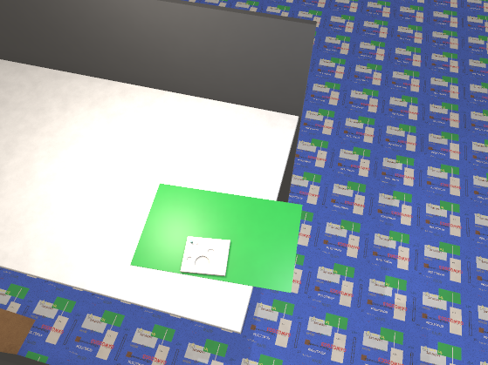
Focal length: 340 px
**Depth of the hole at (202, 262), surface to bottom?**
approximately 0.7 cm

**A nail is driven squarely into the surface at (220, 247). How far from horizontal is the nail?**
approximately 90 degrees

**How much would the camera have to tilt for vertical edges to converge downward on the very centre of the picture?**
approximately 33 degrees

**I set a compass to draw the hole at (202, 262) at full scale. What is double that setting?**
approximately 5.0 cm

